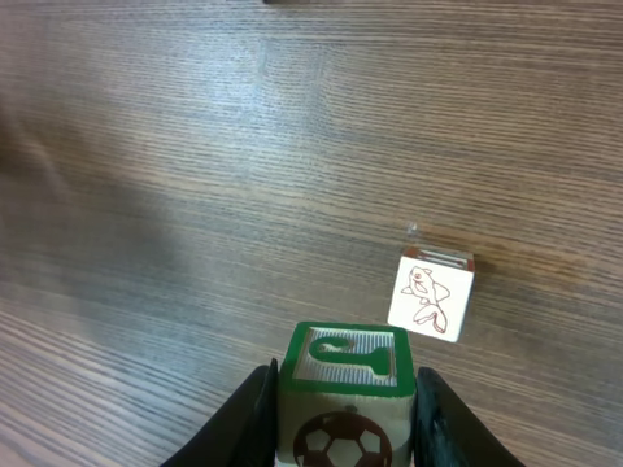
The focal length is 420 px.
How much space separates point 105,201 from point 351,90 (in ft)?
0.602

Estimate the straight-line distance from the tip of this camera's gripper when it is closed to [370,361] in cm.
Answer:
0.8

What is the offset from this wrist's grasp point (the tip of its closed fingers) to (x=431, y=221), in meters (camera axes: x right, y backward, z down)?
(0.057, -0.128, -0.041)

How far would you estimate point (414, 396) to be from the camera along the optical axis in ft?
0.277

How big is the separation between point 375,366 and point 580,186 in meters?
0.165

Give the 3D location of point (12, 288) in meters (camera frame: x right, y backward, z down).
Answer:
(-0.226, -0.338, 0.042)

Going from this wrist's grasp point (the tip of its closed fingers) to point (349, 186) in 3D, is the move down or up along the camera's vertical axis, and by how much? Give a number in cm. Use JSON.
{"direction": "up", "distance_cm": 6.1}

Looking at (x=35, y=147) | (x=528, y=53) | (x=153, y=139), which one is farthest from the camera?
(x=35, y=147)

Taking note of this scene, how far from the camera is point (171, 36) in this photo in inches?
10.44

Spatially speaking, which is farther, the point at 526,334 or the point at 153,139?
the point at 153,139

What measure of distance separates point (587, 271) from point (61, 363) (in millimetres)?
358

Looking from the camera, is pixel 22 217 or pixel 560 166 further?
pixel 22 217

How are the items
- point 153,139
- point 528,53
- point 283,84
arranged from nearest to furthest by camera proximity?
point 528,53 < point 283,84 < point 153,139

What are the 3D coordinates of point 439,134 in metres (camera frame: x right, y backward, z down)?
(0.068, -0.216, -0.052)

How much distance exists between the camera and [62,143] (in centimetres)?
30.4

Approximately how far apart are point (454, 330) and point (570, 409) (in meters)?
0.101

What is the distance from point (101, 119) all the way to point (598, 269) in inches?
12.24

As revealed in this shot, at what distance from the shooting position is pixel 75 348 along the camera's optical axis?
322 mm

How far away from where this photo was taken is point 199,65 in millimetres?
261

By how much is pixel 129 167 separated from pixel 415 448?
26.2cm

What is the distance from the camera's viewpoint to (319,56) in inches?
9.21

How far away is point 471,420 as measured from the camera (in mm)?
66

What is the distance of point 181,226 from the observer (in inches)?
10.97

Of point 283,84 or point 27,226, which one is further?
point 27,226

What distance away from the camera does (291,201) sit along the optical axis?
25.0 centimetres

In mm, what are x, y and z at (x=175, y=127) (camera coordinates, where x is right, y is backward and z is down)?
(-84, -271, -66)

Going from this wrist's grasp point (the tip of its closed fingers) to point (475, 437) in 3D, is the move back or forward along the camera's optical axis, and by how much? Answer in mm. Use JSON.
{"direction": "back", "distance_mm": 34}
